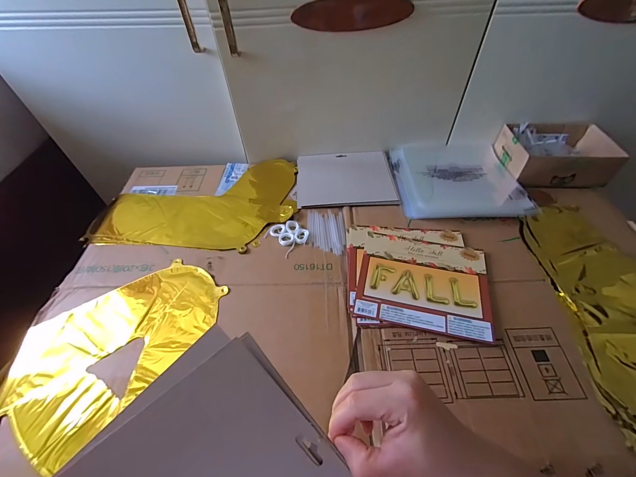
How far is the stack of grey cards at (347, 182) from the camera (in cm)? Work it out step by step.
Opposite edges: (296, 182), (393, 177)
True size: about 20.4 cm
Apparent size = sqrt((393 - 296)^2 + (182 - 177)^2) = 97 px
Focal length: about 300 px
Depth = focal length * true size / apparent size = 300 * 20.4 / 97 = 63.1 cm
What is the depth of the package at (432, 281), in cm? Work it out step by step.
Opposite edges: (357, 282), (491, 308)
True size: about 21.5 cm
Apparent size = sqrt((491 - 357)^2 + (308 - 282)^2) = 136 px
Depth = focal length * true size / apparent size = 300 * 21.5 / 136 = 47.4 cm
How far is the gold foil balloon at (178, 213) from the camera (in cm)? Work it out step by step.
Opposite edges: (85, 234), (293, 186)
True size: about 44.2 cm
Apparent size = sqrt((293 - 85)^2 + (234 - 186)^2) = 213 px
Depth = focal length * true size / apparent size = 300 * 44.2 / 213 = 62.3 cm
